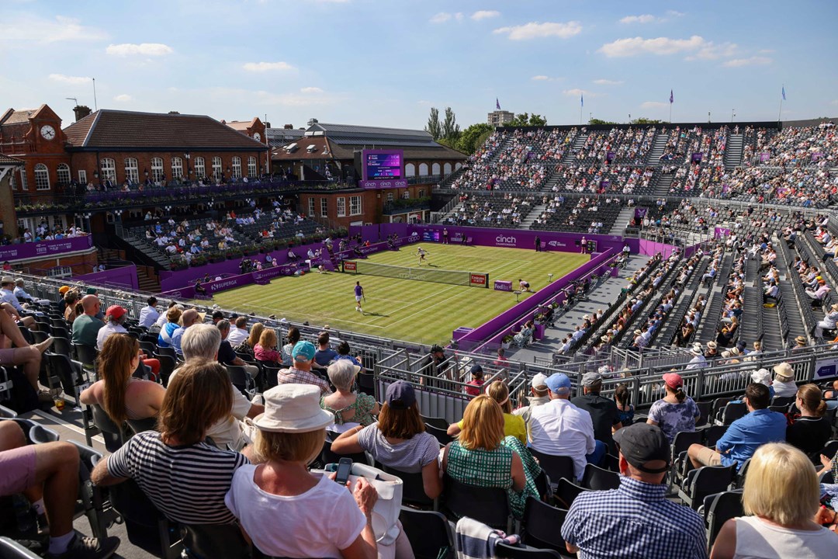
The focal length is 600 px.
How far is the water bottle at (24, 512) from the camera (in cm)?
415.6
